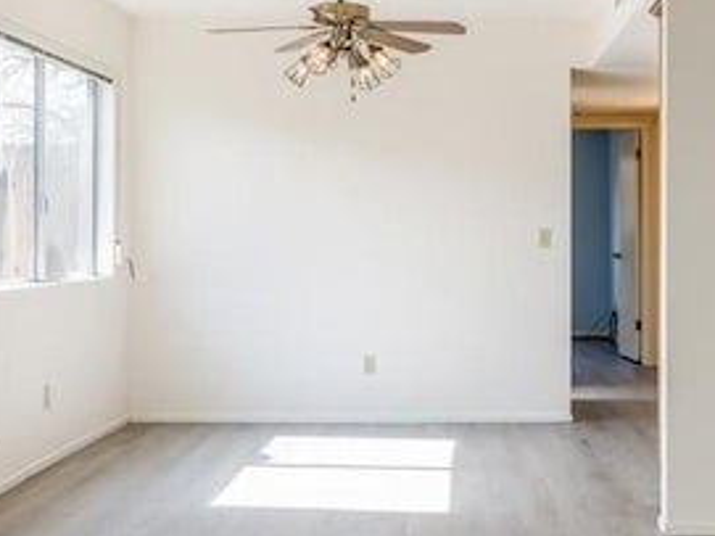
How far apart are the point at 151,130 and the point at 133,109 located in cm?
17

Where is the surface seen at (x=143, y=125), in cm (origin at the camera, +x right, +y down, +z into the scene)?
(-129, -88, 595)

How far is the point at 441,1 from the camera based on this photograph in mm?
5185

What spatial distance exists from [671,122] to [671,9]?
43 centimetres

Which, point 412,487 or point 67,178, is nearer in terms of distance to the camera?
point 412,487

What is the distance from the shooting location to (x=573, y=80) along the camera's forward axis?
6.15m

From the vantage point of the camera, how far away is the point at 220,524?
12.5 ft

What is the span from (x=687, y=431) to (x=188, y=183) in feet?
11.6

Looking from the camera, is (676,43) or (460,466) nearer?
(676,43)

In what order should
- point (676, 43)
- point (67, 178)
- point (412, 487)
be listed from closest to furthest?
point (676, 43)
point (412, 487)
point (67, 178)

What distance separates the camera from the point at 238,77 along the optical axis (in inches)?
232

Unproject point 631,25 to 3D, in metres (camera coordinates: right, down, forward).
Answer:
(1.33, -1.18, 4.40)

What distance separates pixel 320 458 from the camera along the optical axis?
16.1ft

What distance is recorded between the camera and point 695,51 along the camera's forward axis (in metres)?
3.43

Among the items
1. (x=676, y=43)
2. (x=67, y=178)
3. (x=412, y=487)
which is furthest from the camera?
(x=67, y=178)

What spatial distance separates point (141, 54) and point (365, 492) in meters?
3.19

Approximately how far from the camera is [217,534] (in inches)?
144

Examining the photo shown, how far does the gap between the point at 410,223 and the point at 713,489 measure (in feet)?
9.13

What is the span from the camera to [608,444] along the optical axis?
5079 millimetres

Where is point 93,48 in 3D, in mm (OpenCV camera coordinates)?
(-1441, -1219, 5382)

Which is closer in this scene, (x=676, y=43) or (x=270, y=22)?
(x=676, y=43)

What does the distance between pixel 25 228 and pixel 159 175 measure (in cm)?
129

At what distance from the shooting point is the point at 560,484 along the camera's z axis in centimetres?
426
